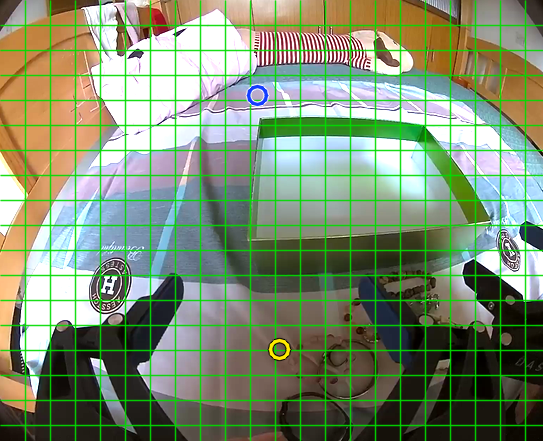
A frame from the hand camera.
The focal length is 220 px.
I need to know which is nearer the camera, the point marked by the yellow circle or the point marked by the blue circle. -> The point marked by the yellow circle, by the look of it.
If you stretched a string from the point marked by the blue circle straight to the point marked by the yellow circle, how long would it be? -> Around 57.8 cm.
